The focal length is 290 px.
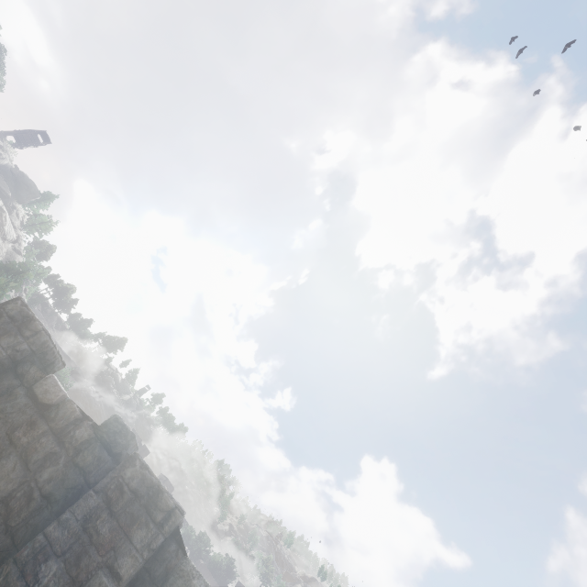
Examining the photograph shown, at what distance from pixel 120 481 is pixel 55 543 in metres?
0.91

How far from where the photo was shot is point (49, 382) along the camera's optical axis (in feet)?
18.1

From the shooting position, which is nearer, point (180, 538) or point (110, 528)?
point (110, 528)

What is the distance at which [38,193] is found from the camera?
66375 millimetres

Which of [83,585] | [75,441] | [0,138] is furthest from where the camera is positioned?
[0,138]

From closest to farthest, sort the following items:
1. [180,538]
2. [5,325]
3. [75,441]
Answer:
[180,538] → [75,441] → [5,325]

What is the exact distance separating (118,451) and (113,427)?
0.44 meters

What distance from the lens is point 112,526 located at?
420 centimetres

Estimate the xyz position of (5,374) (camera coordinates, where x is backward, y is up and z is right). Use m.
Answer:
(-5.47, -1.51, -5.38)

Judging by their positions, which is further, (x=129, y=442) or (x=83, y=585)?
(x=129, y=442)

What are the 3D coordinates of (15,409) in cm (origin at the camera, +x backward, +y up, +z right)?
(-515, -204, -489)

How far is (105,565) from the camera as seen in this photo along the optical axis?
3.93 m

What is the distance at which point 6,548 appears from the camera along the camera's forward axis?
4059 mm

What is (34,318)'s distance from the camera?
593 cm

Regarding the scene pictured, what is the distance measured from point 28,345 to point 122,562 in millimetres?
4128

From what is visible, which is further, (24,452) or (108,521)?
(24,452)

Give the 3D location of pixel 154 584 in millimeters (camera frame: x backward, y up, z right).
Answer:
(-4199, -4166, -1988)

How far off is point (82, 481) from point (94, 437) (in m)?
0.67

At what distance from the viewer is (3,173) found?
2408 inches

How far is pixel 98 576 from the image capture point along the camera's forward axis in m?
3.83

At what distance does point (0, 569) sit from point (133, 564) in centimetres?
154

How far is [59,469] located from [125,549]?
1.77 m

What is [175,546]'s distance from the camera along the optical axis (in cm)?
453
